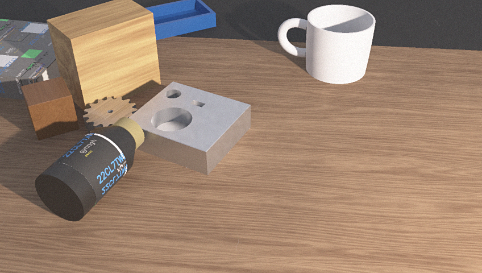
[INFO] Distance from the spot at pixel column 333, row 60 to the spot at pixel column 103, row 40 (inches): 9.4
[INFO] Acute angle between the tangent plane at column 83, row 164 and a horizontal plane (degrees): 25
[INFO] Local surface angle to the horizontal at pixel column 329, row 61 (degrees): 88
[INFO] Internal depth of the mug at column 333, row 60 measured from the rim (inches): 2.3
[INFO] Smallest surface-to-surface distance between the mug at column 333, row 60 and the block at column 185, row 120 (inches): 4.5
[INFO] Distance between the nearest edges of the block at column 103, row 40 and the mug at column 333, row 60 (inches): 5.4
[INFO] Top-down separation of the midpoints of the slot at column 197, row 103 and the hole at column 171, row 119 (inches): 1.3
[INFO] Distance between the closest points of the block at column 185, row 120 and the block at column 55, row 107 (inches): 2.2
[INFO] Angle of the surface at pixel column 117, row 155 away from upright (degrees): 31
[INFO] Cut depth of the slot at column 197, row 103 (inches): 0.2
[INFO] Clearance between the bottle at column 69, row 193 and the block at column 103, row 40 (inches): 2.7
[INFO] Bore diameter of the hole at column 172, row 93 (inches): 0.6
